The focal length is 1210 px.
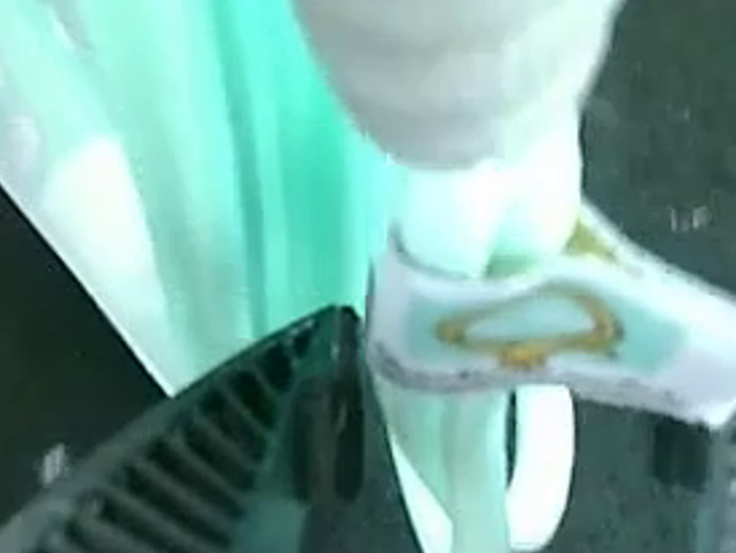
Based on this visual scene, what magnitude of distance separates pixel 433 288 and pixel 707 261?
0.108m

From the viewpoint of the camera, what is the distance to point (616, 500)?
190 mm

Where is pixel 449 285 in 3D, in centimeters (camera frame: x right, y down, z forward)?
(0.7, 0.1, 10.9)

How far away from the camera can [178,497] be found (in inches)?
4.15

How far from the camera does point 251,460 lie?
0.111 m

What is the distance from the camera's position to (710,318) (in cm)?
11.0

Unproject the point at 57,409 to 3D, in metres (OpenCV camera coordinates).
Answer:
(-0.050, 0.021, 0.203)

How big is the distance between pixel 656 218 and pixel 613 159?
0.044 feet

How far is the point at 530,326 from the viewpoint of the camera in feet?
0.362

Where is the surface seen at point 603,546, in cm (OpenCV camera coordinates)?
(3.6, 4.1, 18.8)

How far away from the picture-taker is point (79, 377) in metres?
0.205

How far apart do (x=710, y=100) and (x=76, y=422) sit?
0.123m

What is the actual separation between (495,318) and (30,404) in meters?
0.116

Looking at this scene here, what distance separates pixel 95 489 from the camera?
105mm

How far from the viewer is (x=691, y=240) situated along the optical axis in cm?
20.6

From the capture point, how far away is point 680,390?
111mm
